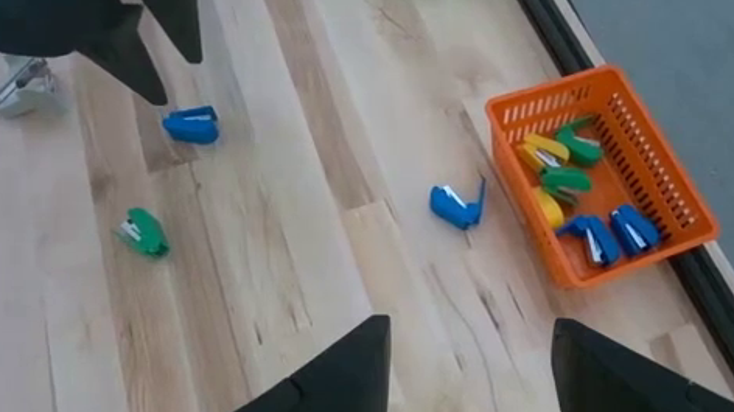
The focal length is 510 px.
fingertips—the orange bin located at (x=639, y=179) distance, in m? 0.330 m
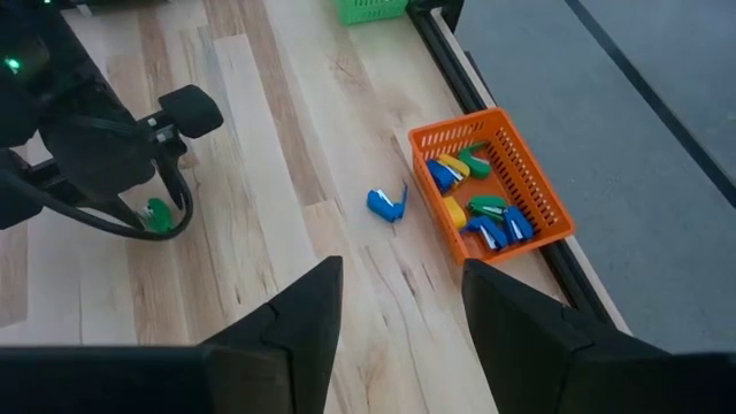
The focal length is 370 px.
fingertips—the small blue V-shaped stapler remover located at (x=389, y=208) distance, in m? 0.279 m
